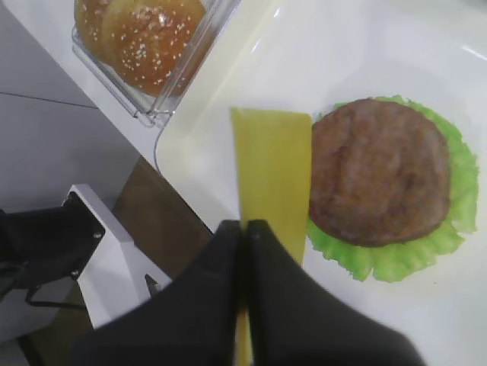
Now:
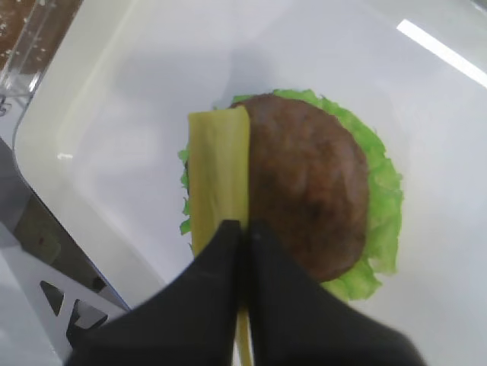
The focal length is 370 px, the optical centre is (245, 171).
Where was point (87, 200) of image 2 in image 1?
[208, 193]
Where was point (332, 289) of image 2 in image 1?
[420, 247]
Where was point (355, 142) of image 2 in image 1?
[439, 130]
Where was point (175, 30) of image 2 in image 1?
[282, 59]
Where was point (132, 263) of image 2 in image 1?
hidden
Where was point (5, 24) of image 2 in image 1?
[160, 61]
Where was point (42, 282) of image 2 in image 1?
[146, 274]
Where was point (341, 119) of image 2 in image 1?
[425, 114]
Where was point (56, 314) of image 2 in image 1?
hidden
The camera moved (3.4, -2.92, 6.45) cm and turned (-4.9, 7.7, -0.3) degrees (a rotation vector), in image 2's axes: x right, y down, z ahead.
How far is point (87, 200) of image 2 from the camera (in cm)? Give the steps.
Same point in image 1: (208, 193)
Lens distortion: small
Without the rotation = (208, 193) rotated by (4.9, -7.7, 0.3) degrees = (157, 161)
Shift in x = 157 - 87 = 70 px
Pixels from centre = 157 - 245 = -88 px
Depth = (focal length × move right - pixels from centre × move ahead) / shift = (370 × 3.4 - (-88) × 6.45) / 70 = (1258 - (-567.6)) / 70 = 1825.6 / 70 = 26.1 cm
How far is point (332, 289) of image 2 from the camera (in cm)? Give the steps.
Same point in image 1: (420, 247)
Lens distortion: small
Without the rotation = (420, 247) rotated by (4.9, -7.7, 0.3) degrees = (360, 212)
Shift in y = 212 - 289 = -77 px
Pixels from centre = 212 - 171 = 41 px
Depth = (focal length × move down - pixels from centre × move ahead) / shift = (370 × (-2.92) - 41 × 6.45) / (-77) = (-1080.4 - 264.45) / (-77) = -1344.85 / (-77) = 17.5 cm
